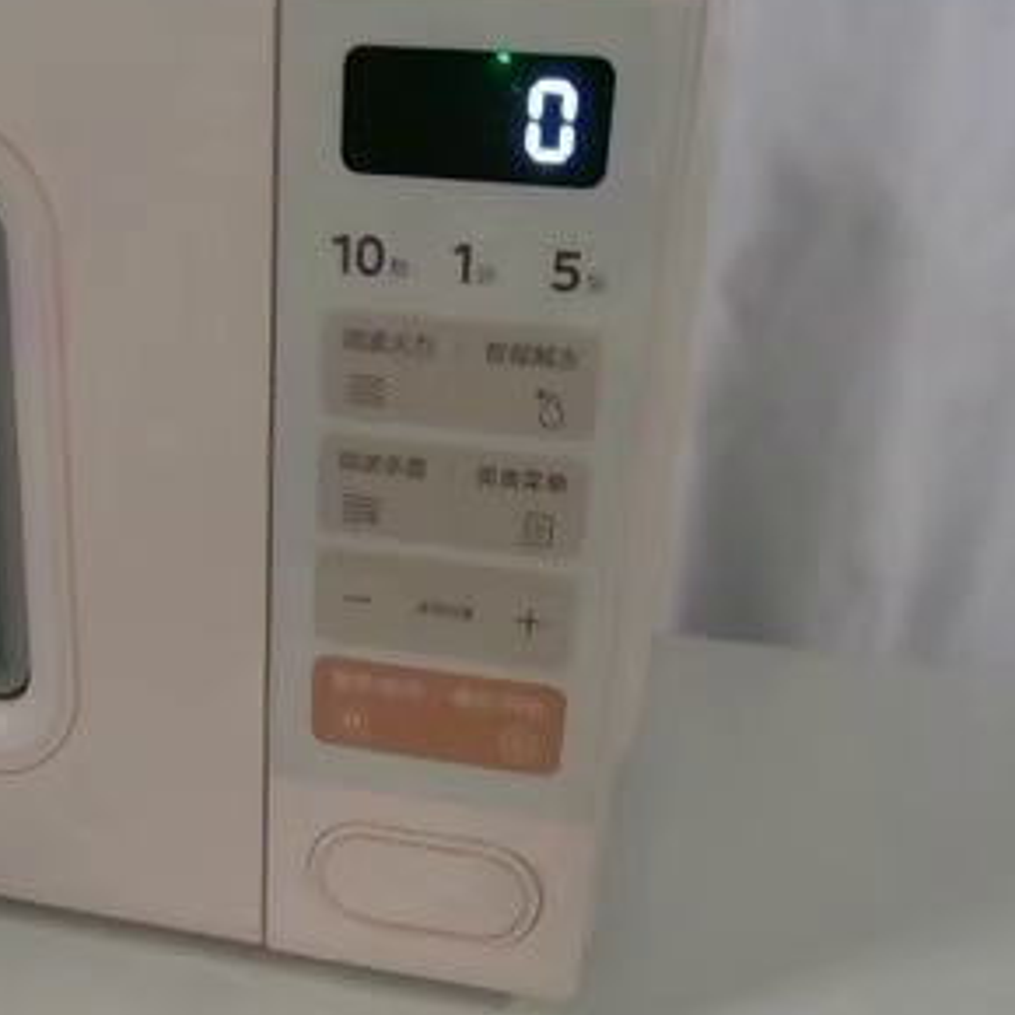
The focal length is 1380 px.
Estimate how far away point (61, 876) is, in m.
0.363
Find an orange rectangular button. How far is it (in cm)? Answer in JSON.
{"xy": [376, 708], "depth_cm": 31.9}
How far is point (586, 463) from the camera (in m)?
0.286
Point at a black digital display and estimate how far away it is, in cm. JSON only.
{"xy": [505, 117], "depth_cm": 26.3}
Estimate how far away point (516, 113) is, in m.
0.263
